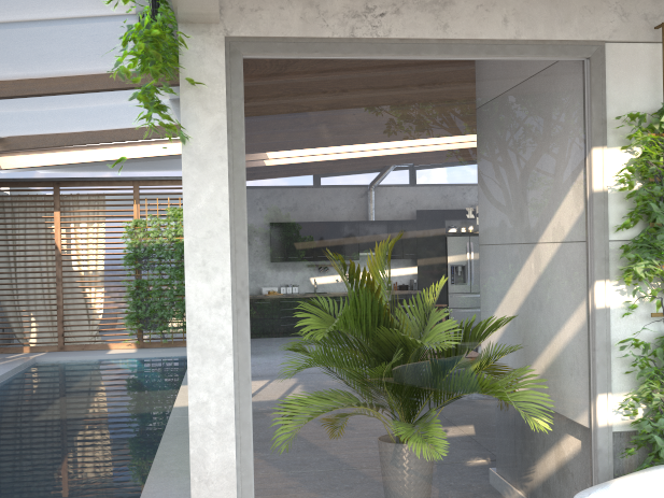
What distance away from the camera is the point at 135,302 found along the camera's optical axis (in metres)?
17.4

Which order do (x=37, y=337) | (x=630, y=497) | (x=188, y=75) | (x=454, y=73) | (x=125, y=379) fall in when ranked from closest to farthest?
(x=630, y=497) → (x=188, y=75) → (x=454, y=73) → (x=125, y=379) → (x=37, y=337)

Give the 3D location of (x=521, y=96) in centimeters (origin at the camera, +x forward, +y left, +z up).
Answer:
(458, -91, 74)

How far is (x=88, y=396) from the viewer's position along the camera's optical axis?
39.8 ft

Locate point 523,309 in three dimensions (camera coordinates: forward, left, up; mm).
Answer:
(4582, -929, -292)

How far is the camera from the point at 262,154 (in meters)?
4.45

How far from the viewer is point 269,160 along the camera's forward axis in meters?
4.45

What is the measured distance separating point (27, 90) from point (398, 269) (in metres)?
6.34

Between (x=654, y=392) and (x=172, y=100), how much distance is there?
901cm

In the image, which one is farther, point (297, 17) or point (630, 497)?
point (297, 17)

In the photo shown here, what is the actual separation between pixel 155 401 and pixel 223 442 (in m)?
7.39

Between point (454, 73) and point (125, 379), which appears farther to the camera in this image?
point (125, 379)

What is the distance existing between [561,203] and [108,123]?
30.7 feet

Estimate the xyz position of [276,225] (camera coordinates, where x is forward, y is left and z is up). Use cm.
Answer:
(446, 26, 11)

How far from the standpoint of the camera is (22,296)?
17.9 meters

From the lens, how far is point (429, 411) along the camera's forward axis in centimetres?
453

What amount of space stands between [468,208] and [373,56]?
0.84 meters

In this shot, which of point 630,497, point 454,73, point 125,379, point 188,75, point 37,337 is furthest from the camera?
point 37,337

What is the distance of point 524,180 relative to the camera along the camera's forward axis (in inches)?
180

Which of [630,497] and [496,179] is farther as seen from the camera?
[496,179]

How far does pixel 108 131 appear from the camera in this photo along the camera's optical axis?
45.5 ft

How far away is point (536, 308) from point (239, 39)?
1.89m

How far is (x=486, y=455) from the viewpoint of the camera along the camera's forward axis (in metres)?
4.56
